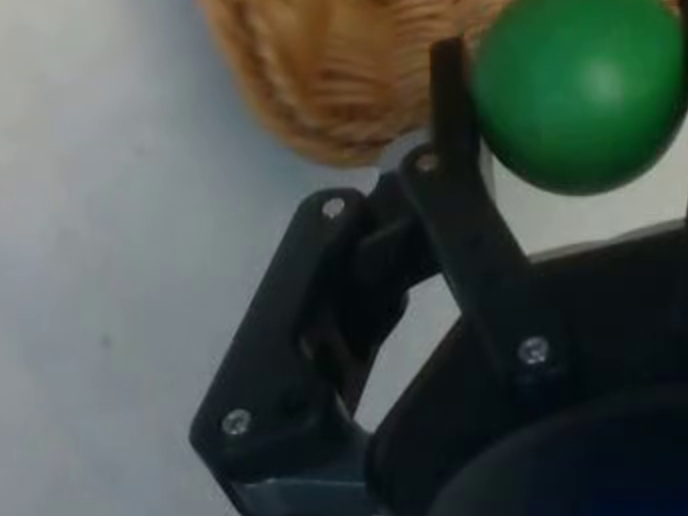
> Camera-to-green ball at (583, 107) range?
About 19.2 cm
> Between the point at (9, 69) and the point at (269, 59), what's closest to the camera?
The point at (269, 59)
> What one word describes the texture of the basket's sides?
Woven
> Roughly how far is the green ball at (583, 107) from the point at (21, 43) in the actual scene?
About 22.6 cm
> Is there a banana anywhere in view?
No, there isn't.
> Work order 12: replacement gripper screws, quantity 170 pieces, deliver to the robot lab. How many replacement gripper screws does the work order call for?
170 pieces
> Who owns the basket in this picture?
The photo can't tell us who owns it.
